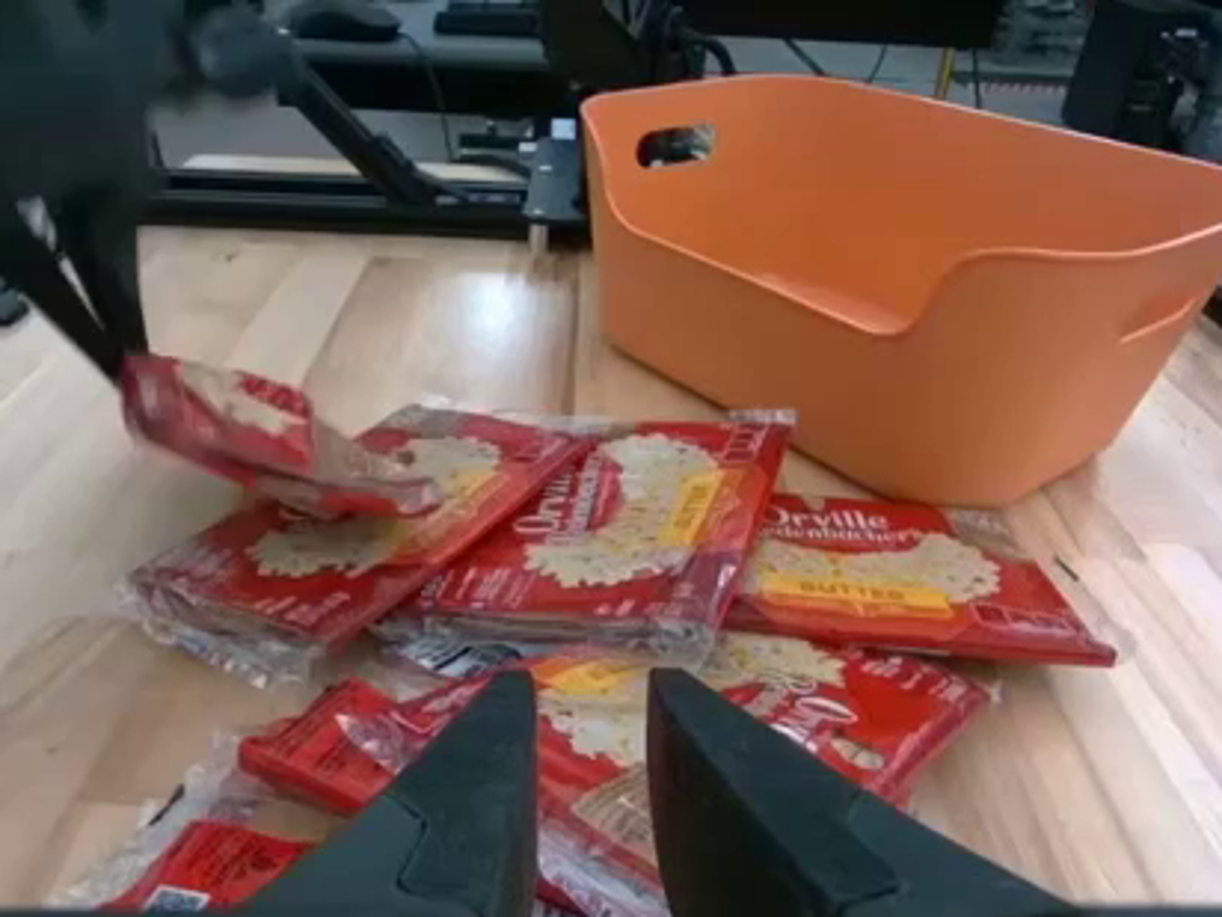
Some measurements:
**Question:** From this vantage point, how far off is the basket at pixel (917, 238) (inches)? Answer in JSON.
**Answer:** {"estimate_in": 20.8}

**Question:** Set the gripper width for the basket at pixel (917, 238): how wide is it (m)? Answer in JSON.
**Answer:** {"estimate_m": 0.260}

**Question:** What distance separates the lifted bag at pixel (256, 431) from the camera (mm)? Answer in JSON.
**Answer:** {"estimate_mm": 310}

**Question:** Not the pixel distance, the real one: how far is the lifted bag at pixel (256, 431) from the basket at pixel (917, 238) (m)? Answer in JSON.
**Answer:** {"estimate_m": 0.399}

